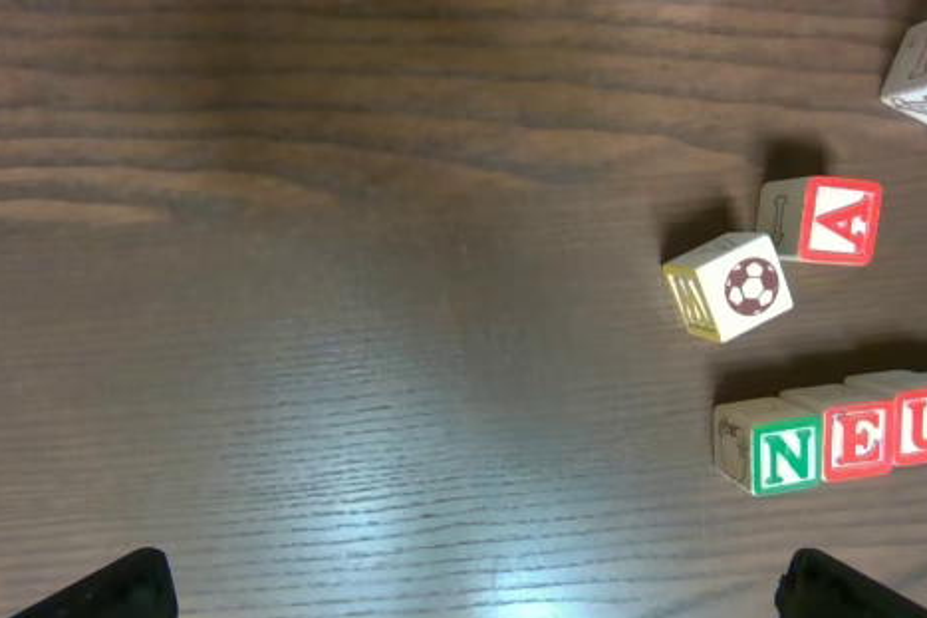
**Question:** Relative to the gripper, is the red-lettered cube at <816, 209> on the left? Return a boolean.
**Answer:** False

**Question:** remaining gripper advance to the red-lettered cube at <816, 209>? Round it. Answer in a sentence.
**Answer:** The red-lettered cube at <816, 209> lies ahead of the gripper tips, along the gripper axis, by 16 centimeters.

